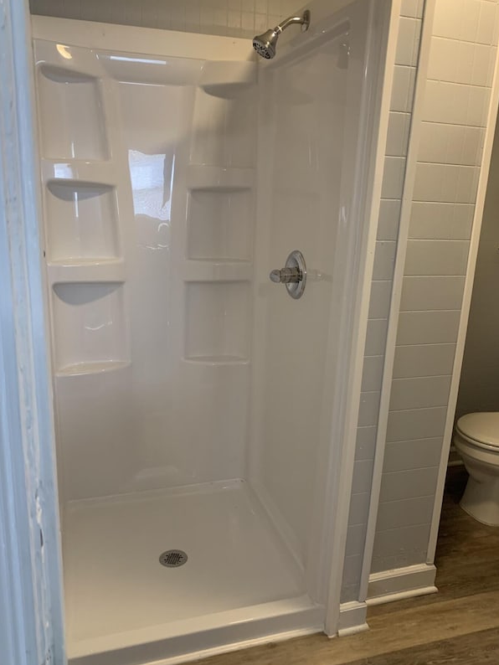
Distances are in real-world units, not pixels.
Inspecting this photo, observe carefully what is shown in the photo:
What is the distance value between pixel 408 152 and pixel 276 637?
1424 millimetres

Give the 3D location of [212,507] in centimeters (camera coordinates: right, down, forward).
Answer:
(-15, 71, 229)

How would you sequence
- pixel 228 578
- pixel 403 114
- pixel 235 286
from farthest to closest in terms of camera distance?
pixel 235 286 → pixel 228 578 → pixel 403 114

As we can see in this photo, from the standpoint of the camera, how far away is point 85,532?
2.11 meters

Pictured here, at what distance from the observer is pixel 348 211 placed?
1.49 metres

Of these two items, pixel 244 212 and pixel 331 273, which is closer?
pixel 331 273

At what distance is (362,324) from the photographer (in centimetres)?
150

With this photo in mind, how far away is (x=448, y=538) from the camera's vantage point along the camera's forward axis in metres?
2.21

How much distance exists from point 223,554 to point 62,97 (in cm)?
167

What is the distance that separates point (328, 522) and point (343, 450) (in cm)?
24

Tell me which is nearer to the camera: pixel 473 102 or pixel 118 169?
pixel 473 102

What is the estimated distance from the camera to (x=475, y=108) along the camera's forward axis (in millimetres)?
1524

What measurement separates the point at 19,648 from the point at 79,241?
5.50 ft

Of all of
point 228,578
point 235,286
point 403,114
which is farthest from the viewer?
point 235,286

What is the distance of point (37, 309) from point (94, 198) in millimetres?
1625

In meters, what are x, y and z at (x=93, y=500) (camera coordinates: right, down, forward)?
(-0.62, 0.67, 2.28)

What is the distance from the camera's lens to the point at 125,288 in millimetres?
2153

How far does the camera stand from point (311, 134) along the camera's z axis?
176cm

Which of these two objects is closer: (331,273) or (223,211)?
(331,273)

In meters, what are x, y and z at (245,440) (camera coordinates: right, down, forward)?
(-0.02, 0.46, 2.42)

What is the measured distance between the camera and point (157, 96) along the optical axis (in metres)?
2.01

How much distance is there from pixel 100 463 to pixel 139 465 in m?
0.16

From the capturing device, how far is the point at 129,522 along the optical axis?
2.18 metres
